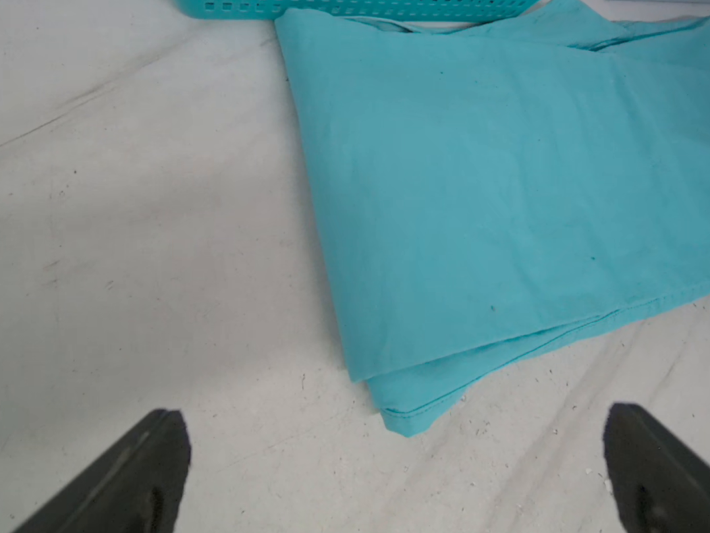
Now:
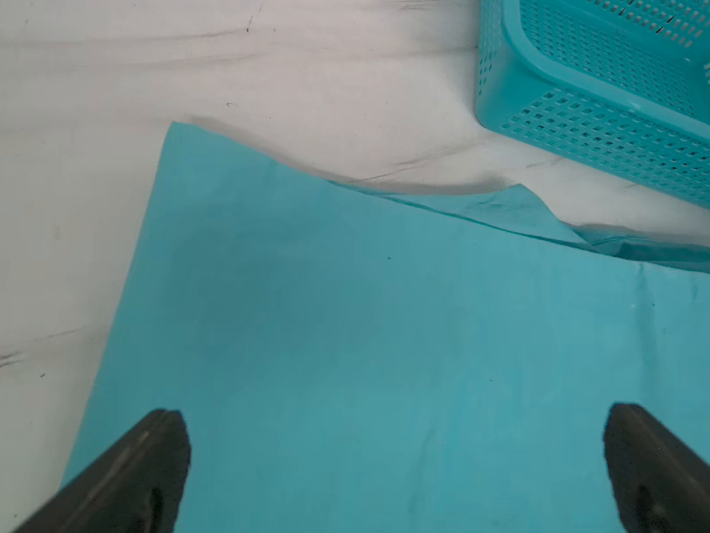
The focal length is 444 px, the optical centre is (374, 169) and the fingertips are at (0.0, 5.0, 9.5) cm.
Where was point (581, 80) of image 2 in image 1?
out of view
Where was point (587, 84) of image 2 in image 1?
out of view
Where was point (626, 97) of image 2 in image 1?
out of view
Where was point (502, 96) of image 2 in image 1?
out of view
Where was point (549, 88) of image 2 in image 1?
out of view
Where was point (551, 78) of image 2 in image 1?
out of view
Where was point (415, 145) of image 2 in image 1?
[95, 68]
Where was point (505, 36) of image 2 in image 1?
out of view
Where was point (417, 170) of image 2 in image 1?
[103, 99]
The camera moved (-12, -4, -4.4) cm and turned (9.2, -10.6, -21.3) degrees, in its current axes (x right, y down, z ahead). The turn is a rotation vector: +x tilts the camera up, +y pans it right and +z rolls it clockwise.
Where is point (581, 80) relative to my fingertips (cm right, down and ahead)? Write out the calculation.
Match in image 1: out of view, so can't triangulate
Estimated depth: about 26.7 cm
Right of the camera: about 12.4 cm
Down from the camera: about -5.0 cm
Offset = (right, down, depth) - fingertips = (12.4, -5.0, 26.7) - (0.0, 5.0, 9.5) = (12.4, -10.0, 17.2) cm
Between the fingers? no
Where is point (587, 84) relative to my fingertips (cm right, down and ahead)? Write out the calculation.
Match in image 1: out of view, so can't triangulate
Estimated depth: about 26.8 cm
Right of the camera: about 12.8 cm
Down from the camera: about -4.8 cm
Offset = (right, down, depth) - fingertips = (12.8, -4.8, 26.8) - (0.0, 5.0, 9.5) = (12.8, -9.8, 17.3) cm
Between the fingers? no
